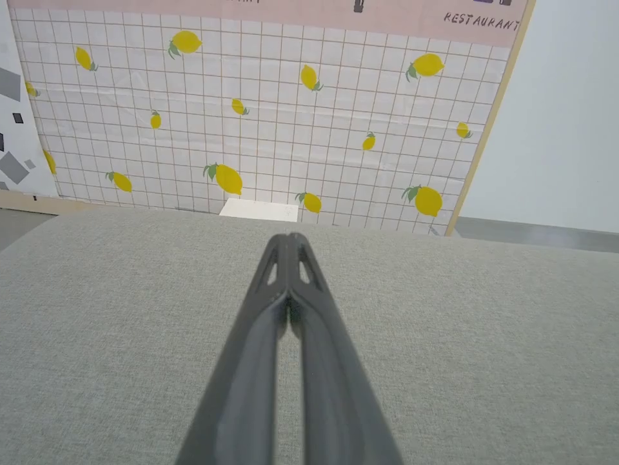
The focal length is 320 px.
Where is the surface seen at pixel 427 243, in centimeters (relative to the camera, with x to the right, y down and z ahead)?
(15.6, 1.5, 43.8)

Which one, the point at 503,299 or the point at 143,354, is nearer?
the point at 143,354

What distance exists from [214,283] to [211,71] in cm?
67.6

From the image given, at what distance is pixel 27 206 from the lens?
980 mm

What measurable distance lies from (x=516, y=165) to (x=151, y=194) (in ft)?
3.96

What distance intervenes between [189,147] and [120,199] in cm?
31.4

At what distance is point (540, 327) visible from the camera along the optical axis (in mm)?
313

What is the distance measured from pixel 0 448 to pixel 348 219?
88.9 centimetres

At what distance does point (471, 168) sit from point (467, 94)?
0.654 feet

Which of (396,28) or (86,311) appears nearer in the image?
(86,311)

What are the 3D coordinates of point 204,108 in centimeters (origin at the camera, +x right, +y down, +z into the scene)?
(-28.4, -33.9, 81.7)

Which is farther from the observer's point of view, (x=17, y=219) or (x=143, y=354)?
(x=17, y=219)

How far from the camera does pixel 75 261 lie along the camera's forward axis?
1.042 ft

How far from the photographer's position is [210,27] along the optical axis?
28.25 inches

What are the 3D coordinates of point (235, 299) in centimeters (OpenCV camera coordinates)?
(-7.0, 6.2, 29.0)

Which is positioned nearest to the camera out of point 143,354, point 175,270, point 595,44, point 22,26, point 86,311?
point 143,354

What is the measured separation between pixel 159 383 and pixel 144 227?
239 mm

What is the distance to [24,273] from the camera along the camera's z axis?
0.30 metres

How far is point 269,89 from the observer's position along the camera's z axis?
79.8 centimetres

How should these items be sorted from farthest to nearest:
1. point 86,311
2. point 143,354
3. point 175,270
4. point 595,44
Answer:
point 595,44 > point 175,270 > point 86,311 > point 143,354

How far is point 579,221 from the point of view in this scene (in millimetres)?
1217

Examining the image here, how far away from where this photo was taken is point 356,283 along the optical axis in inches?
13.12

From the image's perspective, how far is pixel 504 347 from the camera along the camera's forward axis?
28.4 centimetres
